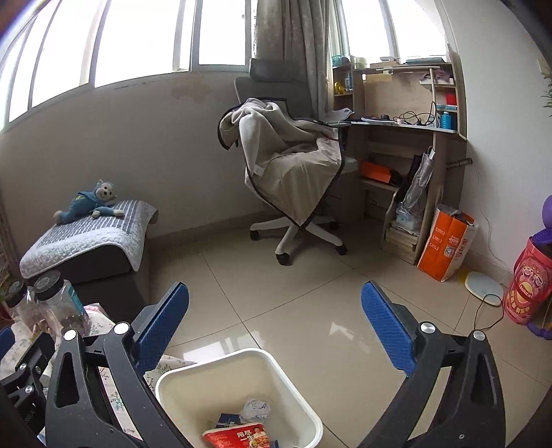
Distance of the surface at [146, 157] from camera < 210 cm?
Yes
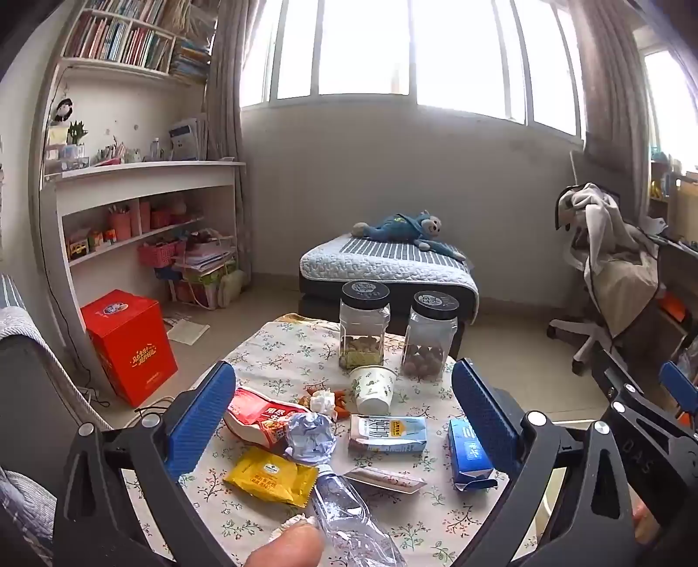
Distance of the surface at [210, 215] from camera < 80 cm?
No
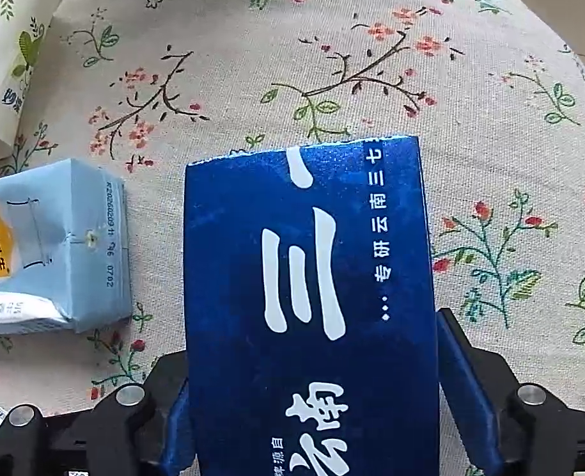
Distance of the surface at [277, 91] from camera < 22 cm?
Yes
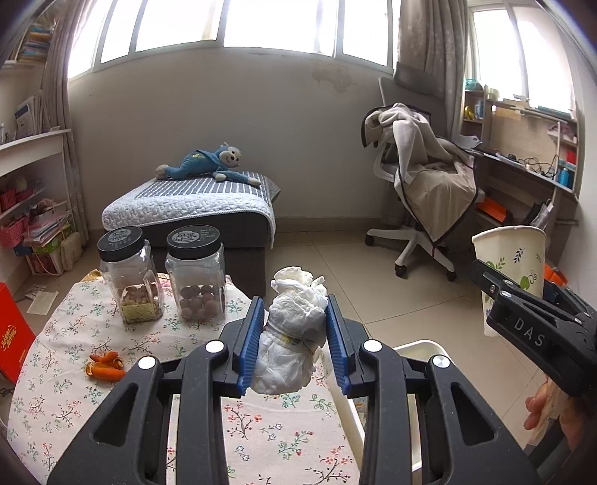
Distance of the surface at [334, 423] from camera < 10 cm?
No
